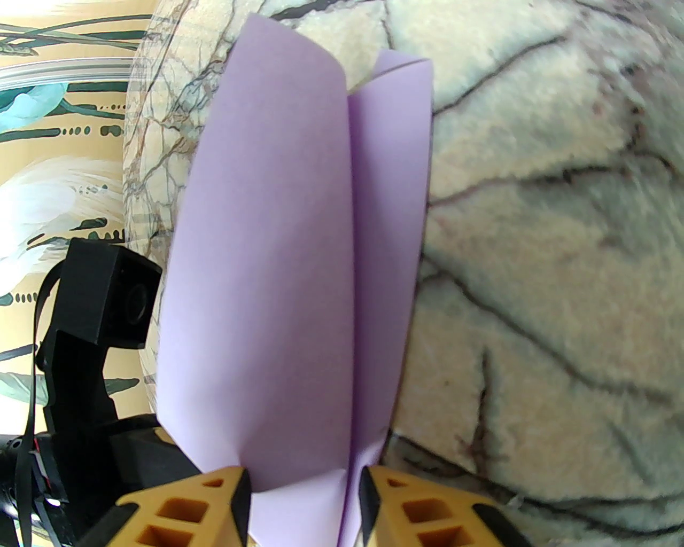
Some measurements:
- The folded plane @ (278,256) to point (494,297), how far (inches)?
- approx 1.8 inches
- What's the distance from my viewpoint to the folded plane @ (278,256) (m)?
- The folded plane @ (278,256) sits about 0.079 meters away.
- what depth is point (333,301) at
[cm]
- Roughly 8.7 centimeters from the viewpoint.
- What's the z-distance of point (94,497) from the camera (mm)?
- Roughly 90 millimeters.
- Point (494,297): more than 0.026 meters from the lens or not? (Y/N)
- Y
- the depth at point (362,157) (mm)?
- 88 millimeters, roughly.
